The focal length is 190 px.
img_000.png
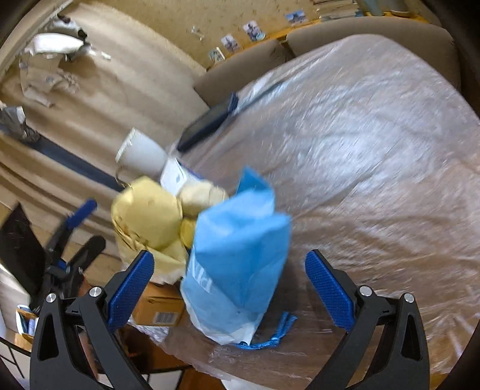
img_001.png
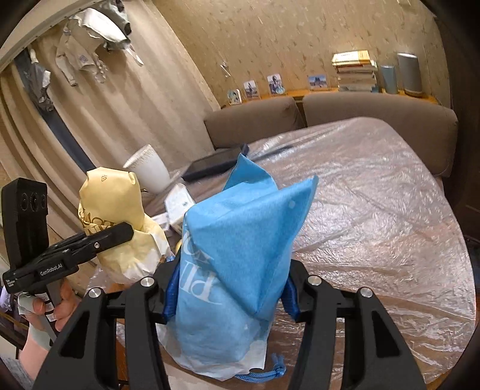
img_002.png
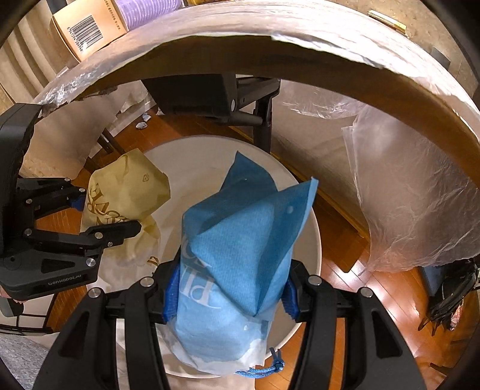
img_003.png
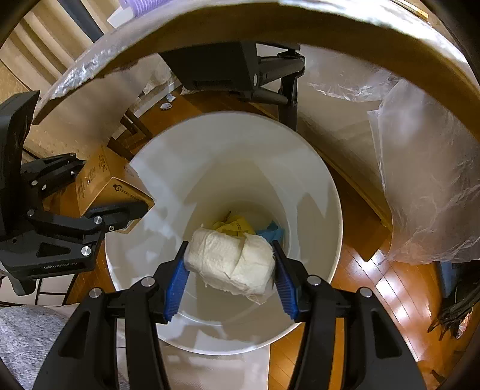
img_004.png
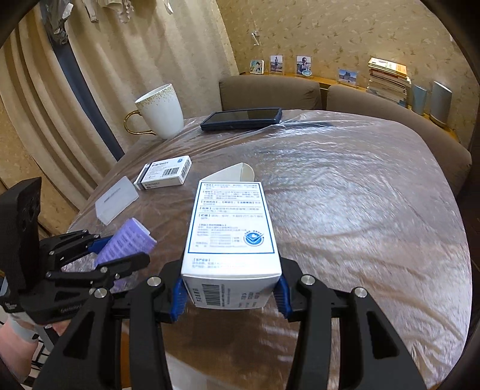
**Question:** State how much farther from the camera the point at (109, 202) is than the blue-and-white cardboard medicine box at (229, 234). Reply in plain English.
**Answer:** Around 17 centimeters deeper.

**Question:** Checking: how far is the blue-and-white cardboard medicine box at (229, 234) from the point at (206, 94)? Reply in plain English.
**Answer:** Roughly 162 centimeters.

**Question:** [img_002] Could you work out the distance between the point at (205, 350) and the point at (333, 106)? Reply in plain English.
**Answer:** Close to 71 centimeters.

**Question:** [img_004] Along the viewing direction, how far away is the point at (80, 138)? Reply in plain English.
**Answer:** 90 centimeters, roughly.

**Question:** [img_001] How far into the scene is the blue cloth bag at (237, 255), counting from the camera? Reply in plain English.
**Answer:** Roughly 7 centimeters from the viewpoint.

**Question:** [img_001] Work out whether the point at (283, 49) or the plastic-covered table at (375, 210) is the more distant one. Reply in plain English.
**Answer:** It's the point at (283, 49).

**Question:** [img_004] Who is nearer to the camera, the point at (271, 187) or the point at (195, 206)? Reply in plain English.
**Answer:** The point at (195, 206) is closest.

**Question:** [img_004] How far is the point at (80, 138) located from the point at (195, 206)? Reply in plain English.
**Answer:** I'd say 137 centimeters.

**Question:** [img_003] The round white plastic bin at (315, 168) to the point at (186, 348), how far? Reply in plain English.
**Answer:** Approximately 24 centimeters.

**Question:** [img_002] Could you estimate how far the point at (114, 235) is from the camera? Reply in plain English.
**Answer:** Somewhere near 12 centimeters.

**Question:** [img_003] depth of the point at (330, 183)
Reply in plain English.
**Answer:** Roughly 19 centimeters.

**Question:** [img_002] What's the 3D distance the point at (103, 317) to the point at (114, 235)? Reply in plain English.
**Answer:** 8 centimeters or so.

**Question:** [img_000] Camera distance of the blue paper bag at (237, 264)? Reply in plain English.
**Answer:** 11 centimeters, roughly.

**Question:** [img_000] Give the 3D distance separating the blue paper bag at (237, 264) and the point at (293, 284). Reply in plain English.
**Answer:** Estimated: 7 centimeters.

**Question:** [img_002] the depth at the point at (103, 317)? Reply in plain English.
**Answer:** 5 centimeters or so.

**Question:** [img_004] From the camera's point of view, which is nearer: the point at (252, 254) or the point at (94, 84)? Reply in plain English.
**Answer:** It looks like the point at (252, 254) is nearer.

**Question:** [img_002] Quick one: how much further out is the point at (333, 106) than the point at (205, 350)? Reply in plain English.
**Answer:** Approximately 45 centimeters.

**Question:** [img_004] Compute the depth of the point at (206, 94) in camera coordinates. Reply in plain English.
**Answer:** That's 139 centimeters.

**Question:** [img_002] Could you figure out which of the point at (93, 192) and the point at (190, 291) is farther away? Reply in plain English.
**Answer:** It's the point at (93, 192).

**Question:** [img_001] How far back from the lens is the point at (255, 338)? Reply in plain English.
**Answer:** 8 centimeters.

